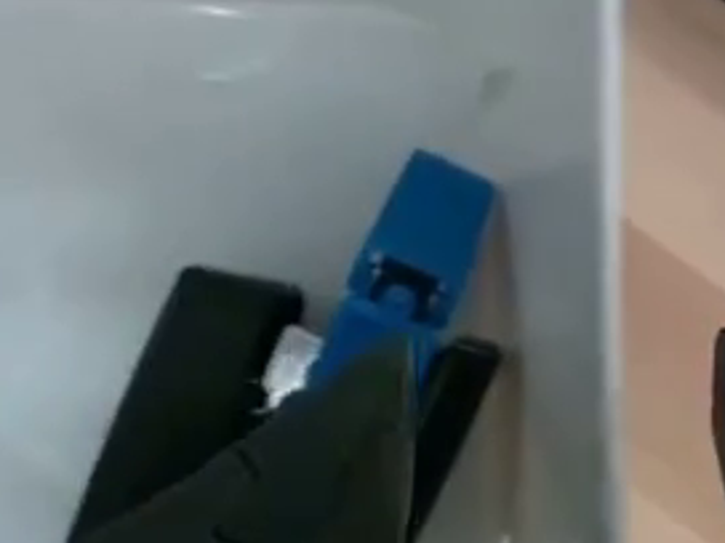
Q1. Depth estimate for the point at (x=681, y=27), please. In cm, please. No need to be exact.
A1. 17

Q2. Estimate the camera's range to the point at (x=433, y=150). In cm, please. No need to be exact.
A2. 17

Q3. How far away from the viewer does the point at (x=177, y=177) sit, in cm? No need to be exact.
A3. 17

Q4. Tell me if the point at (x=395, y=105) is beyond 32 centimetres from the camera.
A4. No

